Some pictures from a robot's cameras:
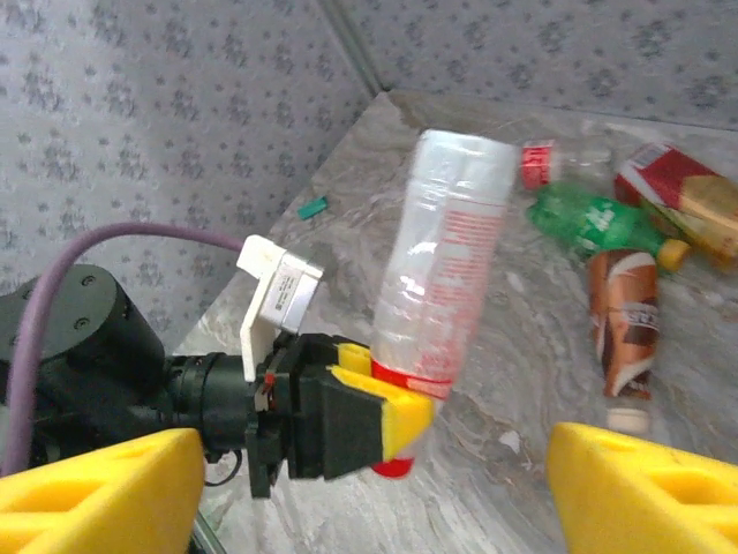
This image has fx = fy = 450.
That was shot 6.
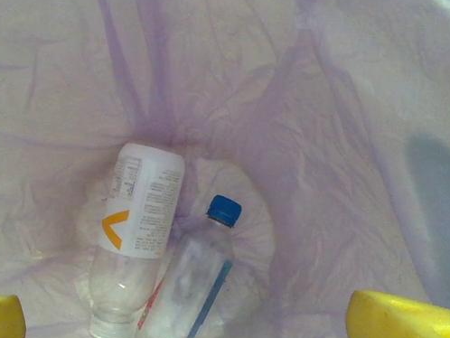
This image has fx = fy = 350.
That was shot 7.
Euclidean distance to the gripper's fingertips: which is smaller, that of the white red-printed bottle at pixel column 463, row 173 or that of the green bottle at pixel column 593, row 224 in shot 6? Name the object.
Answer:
The white red-printed bottle
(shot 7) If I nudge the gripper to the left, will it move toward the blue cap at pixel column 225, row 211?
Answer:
No
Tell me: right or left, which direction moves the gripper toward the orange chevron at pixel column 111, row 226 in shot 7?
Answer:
Left
